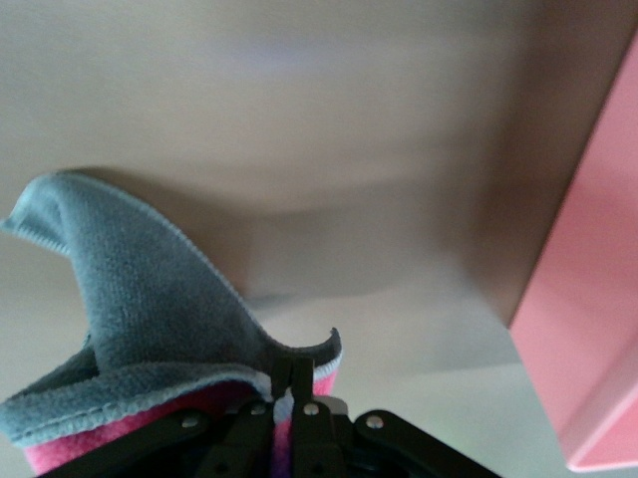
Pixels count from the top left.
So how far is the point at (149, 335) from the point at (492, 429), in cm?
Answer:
about 41.6 centimeters
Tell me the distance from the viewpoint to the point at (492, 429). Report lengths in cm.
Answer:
about 42.7 centimeters
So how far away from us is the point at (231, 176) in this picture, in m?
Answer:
about 0.205 meters
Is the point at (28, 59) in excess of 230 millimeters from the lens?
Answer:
no
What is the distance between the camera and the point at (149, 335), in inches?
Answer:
about 6.0 inches
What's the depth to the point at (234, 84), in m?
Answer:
about 0.177 meters
